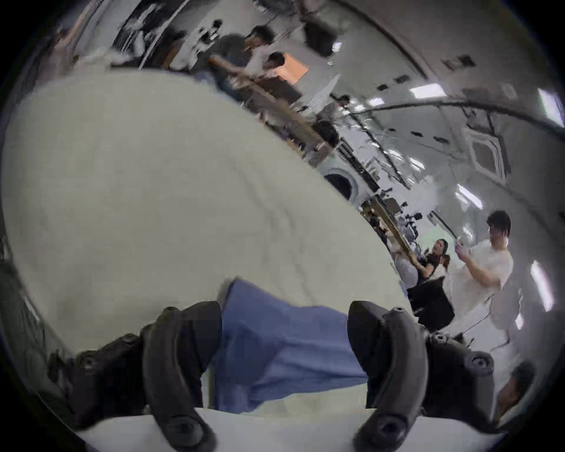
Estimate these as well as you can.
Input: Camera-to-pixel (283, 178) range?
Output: 47.9 cm
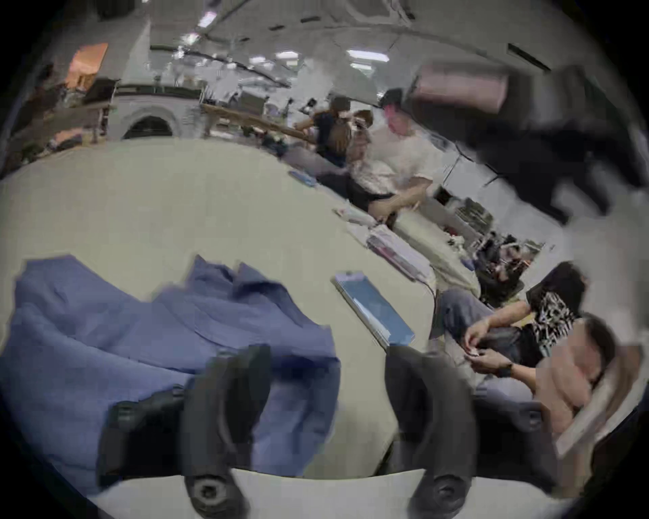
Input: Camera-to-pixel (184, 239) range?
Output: 21.7 cm
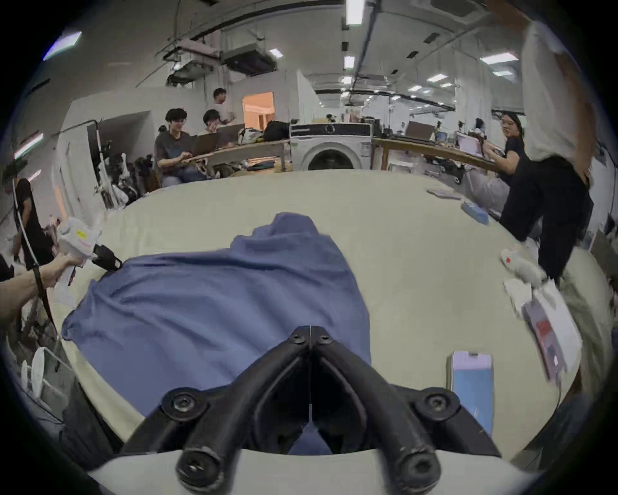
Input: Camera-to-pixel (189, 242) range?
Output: 38.0 cm
